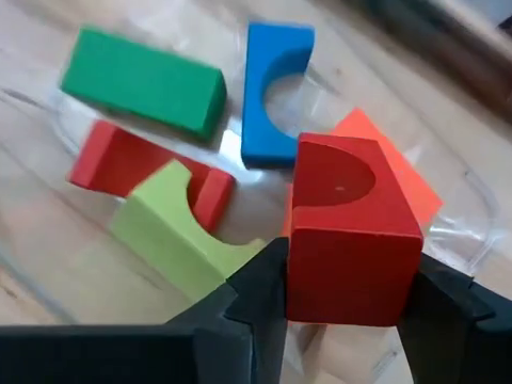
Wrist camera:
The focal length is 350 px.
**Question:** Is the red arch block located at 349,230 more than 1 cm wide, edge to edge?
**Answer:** Yes

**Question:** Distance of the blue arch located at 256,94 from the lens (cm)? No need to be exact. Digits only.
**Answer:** 15

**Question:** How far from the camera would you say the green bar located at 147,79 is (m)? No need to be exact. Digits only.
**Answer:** 0.15

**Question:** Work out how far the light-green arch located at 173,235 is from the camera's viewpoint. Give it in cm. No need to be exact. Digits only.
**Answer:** 14

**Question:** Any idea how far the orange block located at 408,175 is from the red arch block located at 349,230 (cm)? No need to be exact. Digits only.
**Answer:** 9

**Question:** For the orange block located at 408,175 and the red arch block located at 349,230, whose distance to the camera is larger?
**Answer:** orange block

